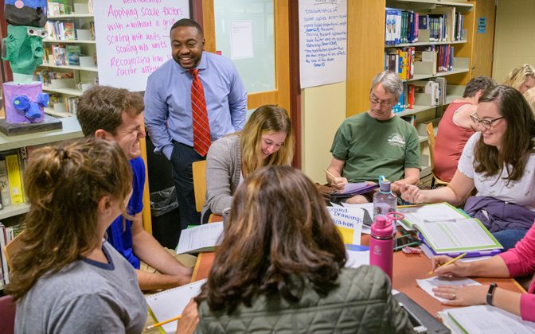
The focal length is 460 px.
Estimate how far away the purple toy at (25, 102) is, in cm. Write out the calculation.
Endpoints: (3, 99), (49, 99)
True size ≈ 20.0 cm
Size in pixels = 49 − 3 = 46 px
Depth = focal length × true size / size in pixels = 460 × 20.0 / 46 = 200.0 cm
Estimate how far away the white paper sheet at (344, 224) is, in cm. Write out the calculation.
Endpoints: (345, 206), (345, 244)
True size ≈ 14.8 cm
Size in pixels = 244 − 206 = 38 px
Depth = focal length × true size / size in pixels = 460 × 14.8 / 38 = 179.2 cm
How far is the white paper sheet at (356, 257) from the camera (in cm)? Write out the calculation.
Endpoints: (345, 263), (369, 263)
True size ≈ 8.1 cm
Size in pixels = 369 − 345 = 24 px
Depth = focal length × true size / size in pixels = 460 × 8.1 / 24 = 155.2 cm
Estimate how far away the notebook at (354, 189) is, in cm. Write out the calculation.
Endpoints: (330, 195), (378, 184)
True size ≈ 24.1 cm
Size in pixels = √((378 − 330)² + (195 − 184)²) = 49 px
Depth = focal length × true size / size in pixels = 460 × 24.1 / 49 = 226.2 cm
